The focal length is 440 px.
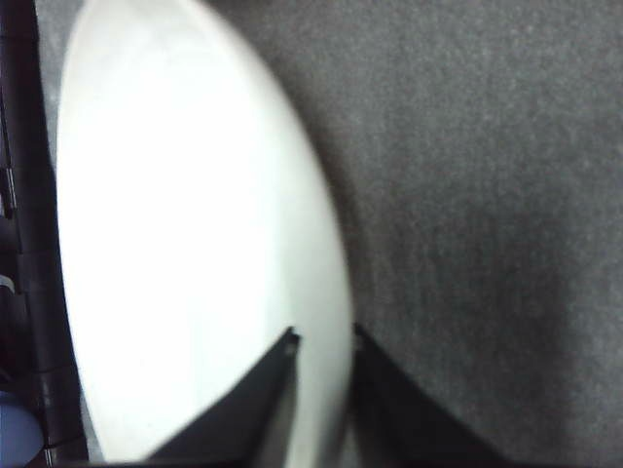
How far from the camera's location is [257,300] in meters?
0.157

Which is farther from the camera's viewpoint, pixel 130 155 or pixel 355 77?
pixel 130 155

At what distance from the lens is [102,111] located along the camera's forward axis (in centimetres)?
19.5

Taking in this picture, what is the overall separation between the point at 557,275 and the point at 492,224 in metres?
0.021

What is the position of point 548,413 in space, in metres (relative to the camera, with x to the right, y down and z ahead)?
(0.061, 0.049, 0.121)

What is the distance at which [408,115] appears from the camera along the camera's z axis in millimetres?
133

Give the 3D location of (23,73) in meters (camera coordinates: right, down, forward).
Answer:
(-0.173, -0.092, 0.255)

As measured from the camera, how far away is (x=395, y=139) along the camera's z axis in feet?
0.447

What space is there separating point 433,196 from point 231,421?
8.5cm

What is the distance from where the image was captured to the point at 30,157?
262 millimetres

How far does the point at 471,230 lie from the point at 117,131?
0.516ft

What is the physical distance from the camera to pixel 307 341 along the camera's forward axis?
4.48 inches

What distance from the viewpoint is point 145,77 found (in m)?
0.173

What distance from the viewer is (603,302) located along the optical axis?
11.0 centimetres

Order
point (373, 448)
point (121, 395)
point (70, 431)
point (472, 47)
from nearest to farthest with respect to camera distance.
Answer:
point (373, 448)
point (472, 47)
point (121, 395)
point (70, 431)

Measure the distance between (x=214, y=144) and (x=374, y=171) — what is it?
60mm

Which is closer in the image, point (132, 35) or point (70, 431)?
point (132, 35)

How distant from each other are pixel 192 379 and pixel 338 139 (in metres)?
0.128

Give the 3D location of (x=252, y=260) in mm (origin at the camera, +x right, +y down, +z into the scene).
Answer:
(-25, 10, 156)

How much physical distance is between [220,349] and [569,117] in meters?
0.147

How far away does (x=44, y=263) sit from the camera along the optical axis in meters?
0.270

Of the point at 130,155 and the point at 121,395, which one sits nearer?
the point at 130,155

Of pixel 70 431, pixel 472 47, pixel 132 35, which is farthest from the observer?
pixel 70 431
